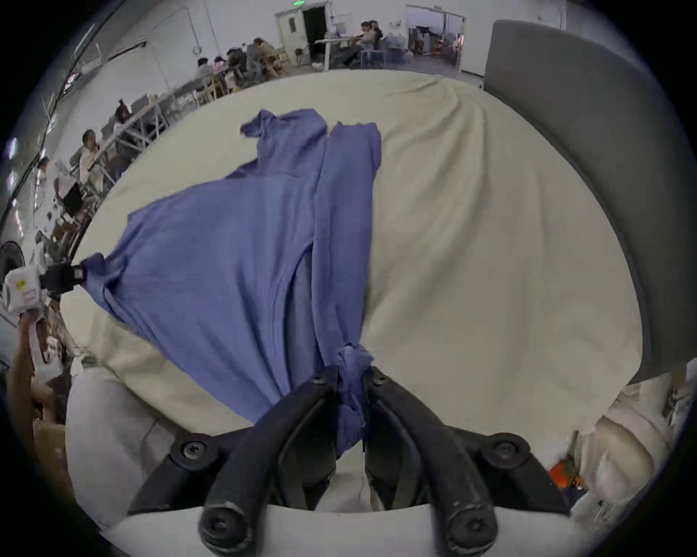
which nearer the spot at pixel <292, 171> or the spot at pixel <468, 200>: the spot at pixel <468, 200>
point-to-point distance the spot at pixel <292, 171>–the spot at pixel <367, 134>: 5.9 inches
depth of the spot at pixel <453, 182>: 10.0 inches
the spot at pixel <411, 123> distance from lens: 13.2 inches
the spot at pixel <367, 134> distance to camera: 12.0 inches
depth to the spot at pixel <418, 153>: 11.0 inches
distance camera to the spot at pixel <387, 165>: 10.6 inches
